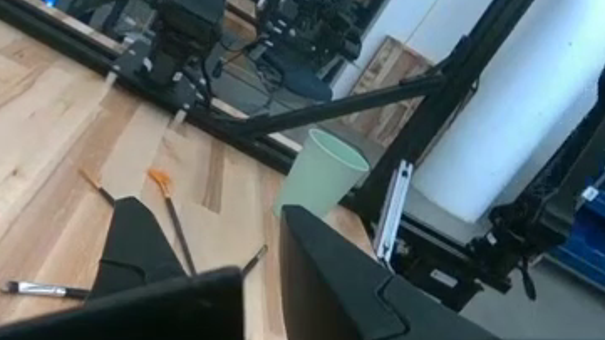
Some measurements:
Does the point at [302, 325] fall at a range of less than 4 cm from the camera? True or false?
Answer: false
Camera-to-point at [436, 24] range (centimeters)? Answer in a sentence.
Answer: It's roughly 388.1 cm from the lens.
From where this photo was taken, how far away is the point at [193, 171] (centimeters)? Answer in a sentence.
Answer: It's roughly 63.1 cm from the lens.
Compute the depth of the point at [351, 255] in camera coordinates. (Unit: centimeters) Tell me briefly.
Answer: Estimated at 8.8 cm.
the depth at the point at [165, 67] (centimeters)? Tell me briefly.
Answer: Estimated at 73.0 cm.
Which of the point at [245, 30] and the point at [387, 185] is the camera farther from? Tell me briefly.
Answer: Probably the point at [245, 30].
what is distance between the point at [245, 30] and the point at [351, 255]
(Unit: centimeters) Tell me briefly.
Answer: 189.9 cm
